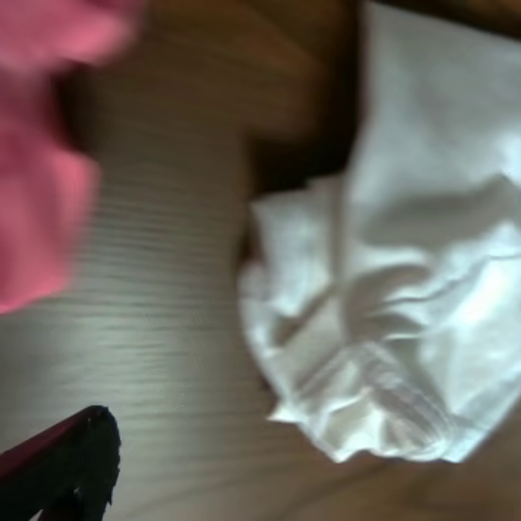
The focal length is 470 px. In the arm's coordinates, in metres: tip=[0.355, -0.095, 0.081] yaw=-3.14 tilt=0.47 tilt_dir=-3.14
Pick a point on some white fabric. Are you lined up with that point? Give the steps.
White fabric: pixel (452, 233)
Where the gripper would land: (213, 253)
Error right in the image ~ 0.075 m
Error up in the image ~ 0.008 m
Image right, in the arm's axes = (cos(yaw), sin(yaw)) = (cos(-3.14), sin(-3.14)) = (-1.000, -0.002)
Image up, in the arm's axes = (-sin(yaw), cos(yaw)) = (0.002, -1.000)
Move = error right * image right + error up * image up = 0.075 * (-1.000, -0.002) + 0.008 * (0.002, -1.000) = (-0.075, -0.008) m
Target = tip + move = (0.355, -0.095) + (-0.075, -0.008) = (0.280, -0.103) m
Distance to move = sqrt((-0.075)**2 + (-0.008)**2) = 0.075 m
Lined up (within 0.02 m)? 0.075 >= 0.02, so no
